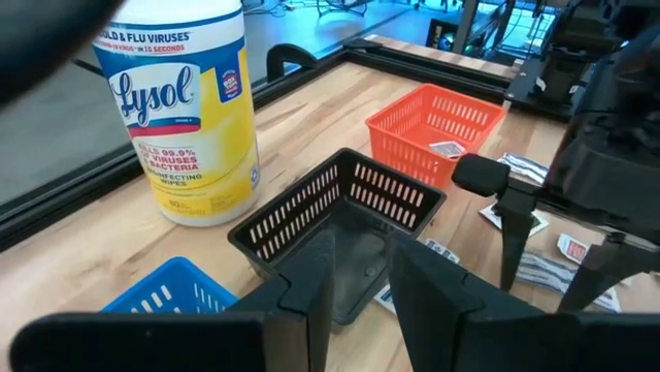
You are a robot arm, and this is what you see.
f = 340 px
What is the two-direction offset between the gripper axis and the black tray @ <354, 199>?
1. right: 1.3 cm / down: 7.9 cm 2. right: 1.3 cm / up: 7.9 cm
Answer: 1
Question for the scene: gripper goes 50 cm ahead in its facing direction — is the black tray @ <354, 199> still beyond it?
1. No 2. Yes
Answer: 1
